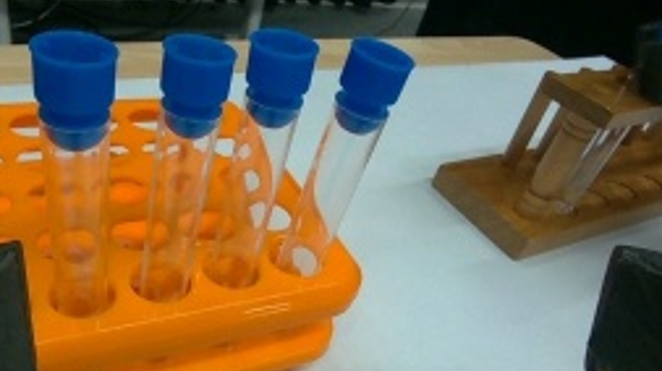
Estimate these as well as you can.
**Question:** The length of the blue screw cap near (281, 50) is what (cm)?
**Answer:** 2.3cm.

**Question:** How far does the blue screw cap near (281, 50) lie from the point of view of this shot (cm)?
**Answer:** 13.2cm.

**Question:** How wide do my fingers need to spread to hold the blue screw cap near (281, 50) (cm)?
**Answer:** 1.5cm.

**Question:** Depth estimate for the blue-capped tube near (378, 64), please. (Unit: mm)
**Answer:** 133mm.

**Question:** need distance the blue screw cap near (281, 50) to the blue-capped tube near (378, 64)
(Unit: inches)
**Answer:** 0.9in.

